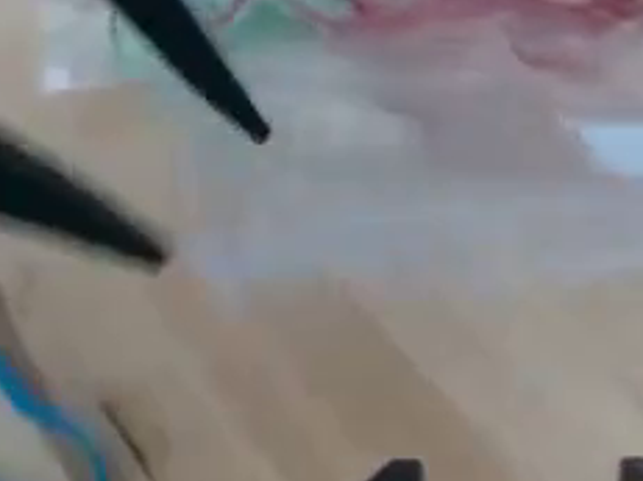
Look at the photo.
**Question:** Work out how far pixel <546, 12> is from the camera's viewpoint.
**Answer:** about 27.8 centimeters

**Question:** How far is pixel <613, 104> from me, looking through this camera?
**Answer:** about 25.5 centimeters

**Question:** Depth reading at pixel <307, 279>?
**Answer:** about 25.0 centimeters

